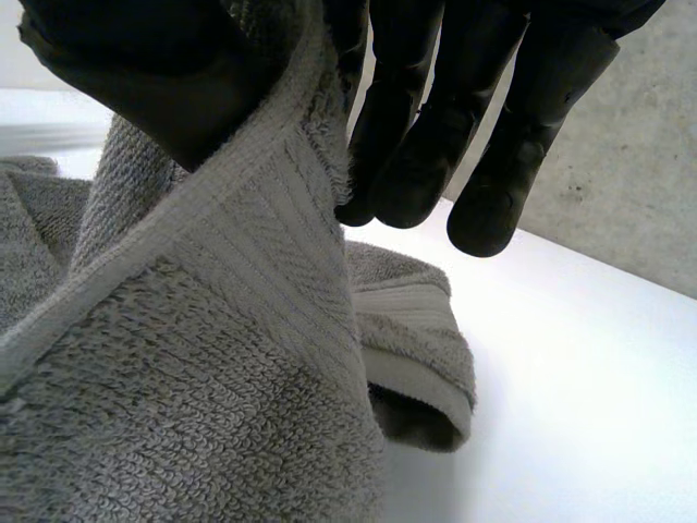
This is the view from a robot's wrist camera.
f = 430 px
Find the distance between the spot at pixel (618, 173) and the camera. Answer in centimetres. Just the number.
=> 52.4
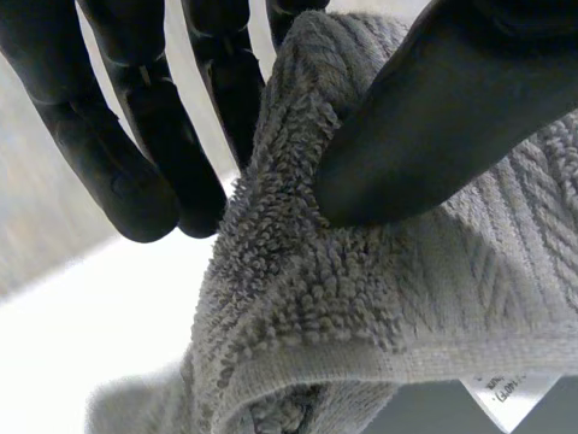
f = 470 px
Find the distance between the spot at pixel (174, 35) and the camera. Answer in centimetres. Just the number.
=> 57.7
